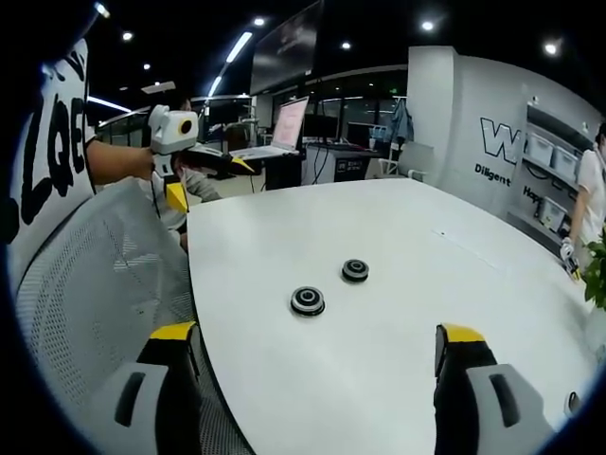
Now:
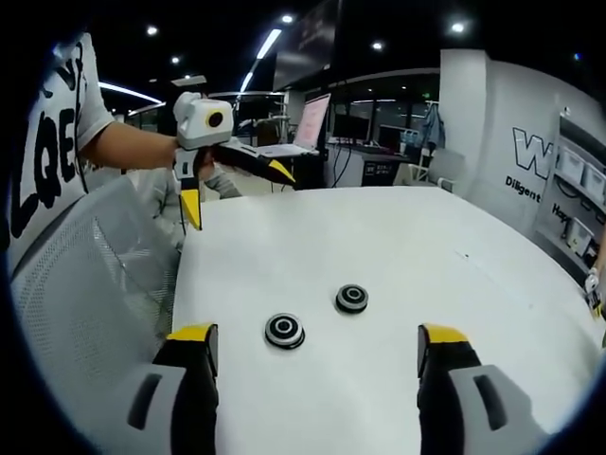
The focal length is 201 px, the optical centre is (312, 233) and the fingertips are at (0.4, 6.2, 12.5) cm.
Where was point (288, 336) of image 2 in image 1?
[312, 304]
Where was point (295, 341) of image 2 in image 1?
[318, 308]
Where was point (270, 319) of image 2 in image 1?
[295, 292]
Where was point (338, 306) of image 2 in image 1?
[344, 276]
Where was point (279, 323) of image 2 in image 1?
[304, 294]
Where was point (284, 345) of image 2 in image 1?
[308, 312]
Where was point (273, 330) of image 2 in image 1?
[298, 299]
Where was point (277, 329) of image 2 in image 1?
[303, 298]
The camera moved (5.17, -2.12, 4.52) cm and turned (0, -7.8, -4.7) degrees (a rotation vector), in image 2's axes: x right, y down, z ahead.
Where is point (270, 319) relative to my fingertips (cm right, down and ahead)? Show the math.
In image 1: (295, 292)
Lens distortion: small
Without the rotation = (295, 292) rotated by (0, 7.8, 4.7) degrees = (318, 291)
Shift in x = 318 - 270 = 48 px
Pixels from centre = 318 - 312 = 6 px
Depth = (focal length * move right - pixels from centre * move ahead) / shift = (201 * 5.17 - 6 * 4.52) / 48 = (1039.17 - 27.12) / 48 = 1012.05 / 48 = 21.1 cm
Right of the camera ≈ -4.8 cm
Down from the camera ≈ 9.8 cm
Offset = (right, down, depth) - fingertips = (-4.8, 9.8, 21.1) - (0.4, 6.2, 12.5) = (-5.2, 3.6, 8.6) cm
Between the fingers? no
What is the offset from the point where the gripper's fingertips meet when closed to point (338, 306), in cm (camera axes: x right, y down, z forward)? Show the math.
In image 1: (344, 276)
Lens distortion: small
Without the rotation = (344, 276) rotated by (0, 7.8, 4.7) degrees = (369, 281)
Shift in x = 369 - 338 = 31 px
Pixels from centre = 369 - 312 = 57 px
Depth = (focal length * move right - pixels from centre * move ahead) / shift = (201 * 5.17 - 57 * 4.52) / 31 = (1039.17 - 257.64) / 31 = 781.53 / 31 = 25.2 cm
Right of the camera ≈ 3.5 cm
Down from the camera ≈ 9.7 cm
Offset = (right, down, depth) - fingertips = (3.5, 9.7, 25.2) - (0.4, 6.2, 12.5) = (3.1, 3.5, 12.7) cm
Between the fingers? no
